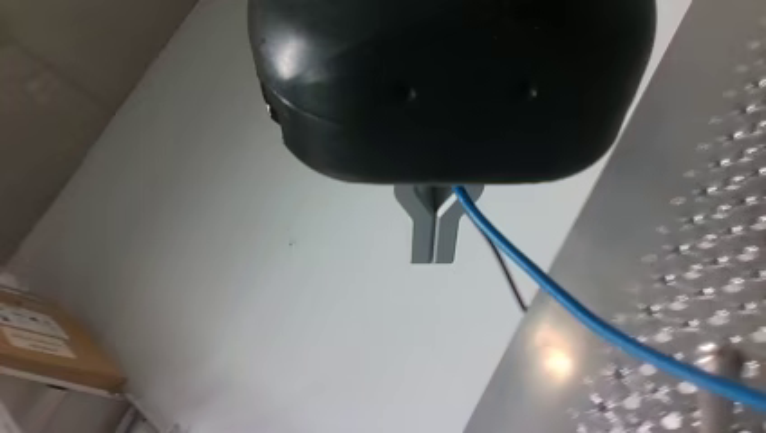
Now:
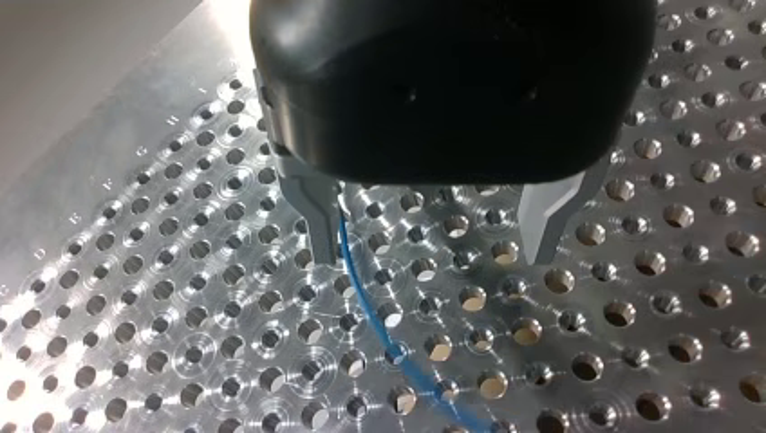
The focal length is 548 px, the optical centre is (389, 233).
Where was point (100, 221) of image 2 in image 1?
out of view
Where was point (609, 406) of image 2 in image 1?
out of view
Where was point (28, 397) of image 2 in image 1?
out of view
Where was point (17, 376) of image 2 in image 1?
out of view
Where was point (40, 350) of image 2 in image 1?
out of view
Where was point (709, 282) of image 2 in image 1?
out of view
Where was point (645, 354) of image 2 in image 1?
out of view
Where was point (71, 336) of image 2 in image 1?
out of view
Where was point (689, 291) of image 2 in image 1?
out of view
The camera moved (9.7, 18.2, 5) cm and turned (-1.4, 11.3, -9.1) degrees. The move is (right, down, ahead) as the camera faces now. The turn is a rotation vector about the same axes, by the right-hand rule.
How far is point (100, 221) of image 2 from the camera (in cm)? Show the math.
Match in image 1: out of view, so can't triangulate
Depth by eye ≈ 23.4 cm
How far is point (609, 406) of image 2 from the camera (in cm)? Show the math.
Match in image 1: out of view, so can't triangulate
Depth by eye ≈ 15.8 cm
